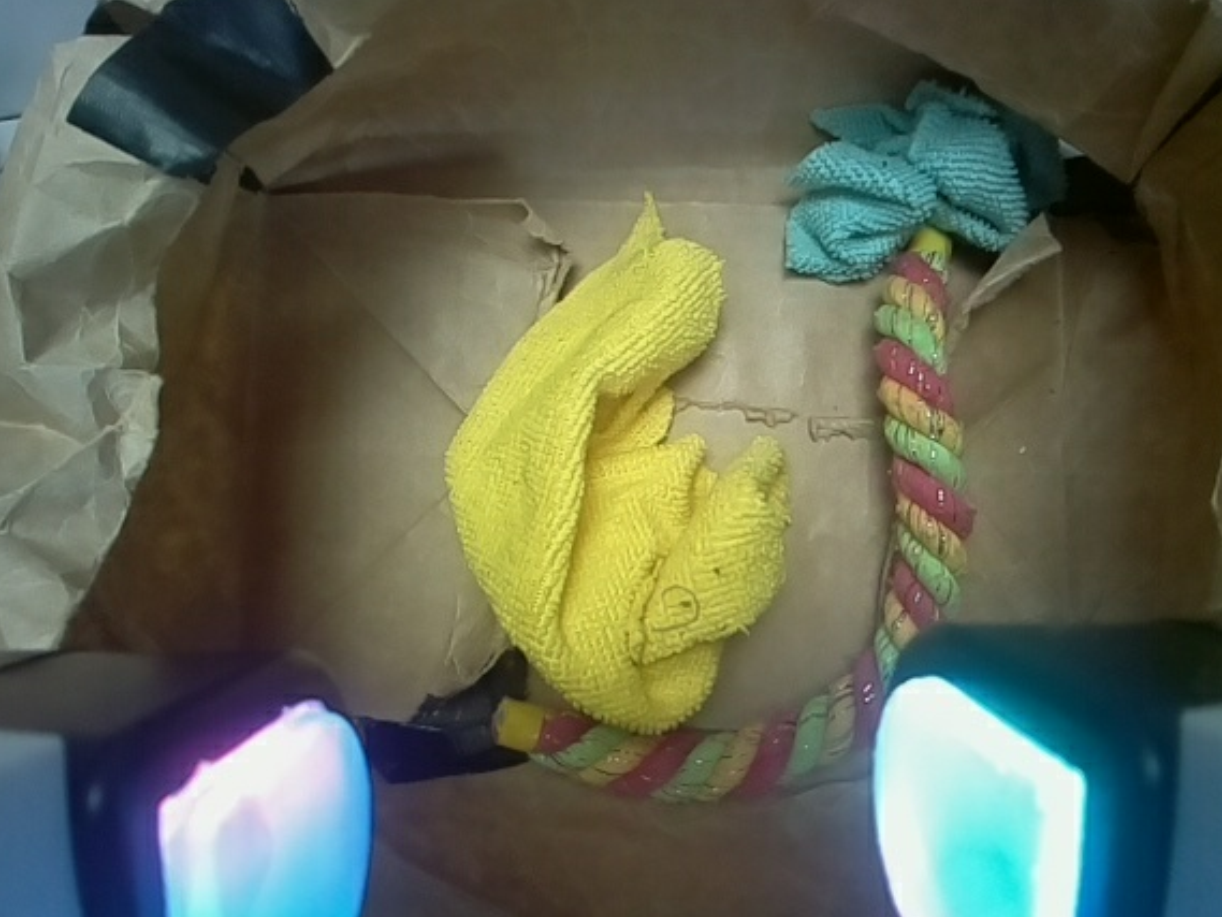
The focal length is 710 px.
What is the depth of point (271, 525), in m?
0.20
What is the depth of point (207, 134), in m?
0.11
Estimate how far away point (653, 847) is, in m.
0.18
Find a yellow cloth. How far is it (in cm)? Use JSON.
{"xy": [619, 555], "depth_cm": 16.7}
